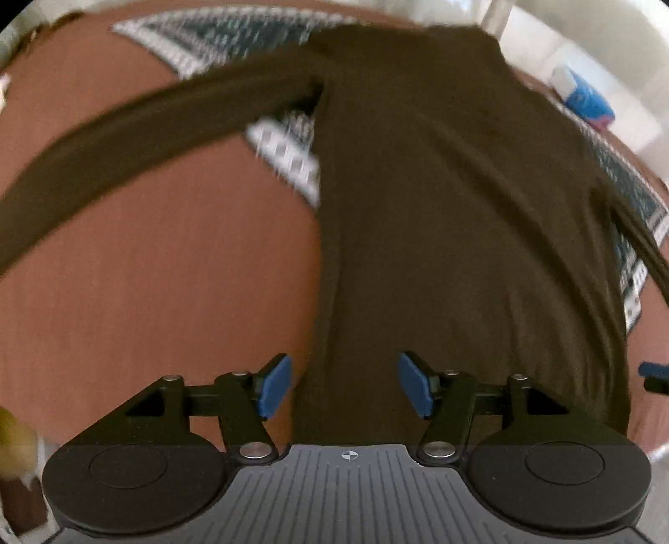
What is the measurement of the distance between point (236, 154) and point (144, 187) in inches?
3.15

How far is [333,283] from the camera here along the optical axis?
0.212 meters

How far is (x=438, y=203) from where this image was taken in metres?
0.251

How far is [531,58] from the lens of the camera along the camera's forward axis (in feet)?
1.346

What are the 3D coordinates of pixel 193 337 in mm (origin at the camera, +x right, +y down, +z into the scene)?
(-98, 34, 182)

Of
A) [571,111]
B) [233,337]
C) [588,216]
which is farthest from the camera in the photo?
[571,111]

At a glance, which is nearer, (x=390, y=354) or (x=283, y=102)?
(x=390, y=354)

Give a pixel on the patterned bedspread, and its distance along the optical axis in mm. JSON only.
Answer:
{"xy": [159, 268], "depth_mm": 188}

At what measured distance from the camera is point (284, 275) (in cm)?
20.6

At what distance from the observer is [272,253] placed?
209 millimetres

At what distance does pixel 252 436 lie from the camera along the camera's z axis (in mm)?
65

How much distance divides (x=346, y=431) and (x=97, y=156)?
308 millimetres

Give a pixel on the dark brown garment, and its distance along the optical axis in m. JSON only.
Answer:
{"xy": [439, 201], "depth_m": 0.251}

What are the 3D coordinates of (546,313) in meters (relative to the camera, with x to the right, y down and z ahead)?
(0.187, 0.027, 0.250)

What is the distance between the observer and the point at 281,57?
27.1 cm

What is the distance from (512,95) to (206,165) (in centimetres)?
41.3

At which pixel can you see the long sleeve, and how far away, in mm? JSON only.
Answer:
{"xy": [138, 130], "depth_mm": 212}

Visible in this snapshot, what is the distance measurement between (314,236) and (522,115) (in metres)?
0.351

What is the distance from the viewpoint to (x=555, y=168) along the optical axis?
31.5 cm

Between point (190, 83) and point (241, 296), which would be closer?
point (241, 296)
